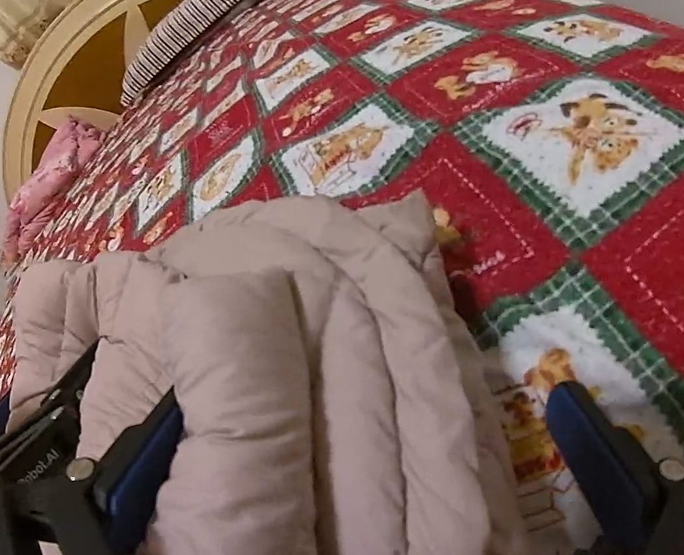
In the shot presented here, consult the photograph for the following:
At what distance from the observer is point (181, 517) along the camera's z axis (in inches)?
2.59

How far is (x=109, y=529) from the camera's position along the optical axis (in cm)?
5.7

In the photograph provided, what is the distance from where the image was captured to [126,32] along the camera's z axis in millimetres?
1196

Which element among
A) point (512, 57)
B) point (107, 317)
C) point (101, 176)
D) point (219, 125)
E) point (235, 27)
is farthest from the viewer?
point (235, 27)

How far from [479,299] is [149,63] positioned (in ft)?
4.39

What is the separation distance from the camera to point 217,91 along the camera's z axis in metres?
0.54

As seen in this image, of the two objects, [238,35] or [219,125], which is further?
[238,35]

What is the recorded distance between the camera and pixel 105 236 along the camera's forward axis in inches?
18.23

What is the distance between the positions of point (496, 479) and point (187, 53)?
135.6 centimetres

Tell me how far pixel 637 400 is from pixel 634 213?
6.9 cm

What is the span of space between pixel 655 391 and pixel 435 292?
6.9 cm

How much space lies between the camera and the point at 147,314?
0.438 feet

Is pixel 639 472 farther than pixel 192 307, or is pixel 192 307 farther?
pixel 192 307

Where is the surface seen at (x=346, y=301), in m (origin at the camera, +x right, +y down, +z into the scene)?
(0.001, 0.006, 0.105)

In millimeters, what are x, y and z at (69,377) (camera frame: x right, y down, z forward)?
(-126, 46, 150)

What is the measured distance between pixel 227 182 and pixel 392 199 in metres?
0.17

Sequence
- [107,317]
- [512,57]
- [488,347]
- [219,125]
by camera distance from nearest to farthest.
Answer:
[488,347]
[107,317]
[512,57]
[219,125]

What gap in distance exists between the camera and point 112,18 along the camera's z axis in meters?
1.14

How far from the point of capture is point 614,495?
59 millimetres

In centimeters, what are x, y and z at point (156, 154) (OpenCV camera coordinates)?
(-28.4, -18.4, 54.4)

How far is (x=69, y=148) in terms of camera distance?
1.16m

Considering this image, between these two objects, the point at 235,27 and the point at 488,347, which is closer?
the point at 488,347

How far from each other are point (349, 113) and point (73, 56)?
5.325ft
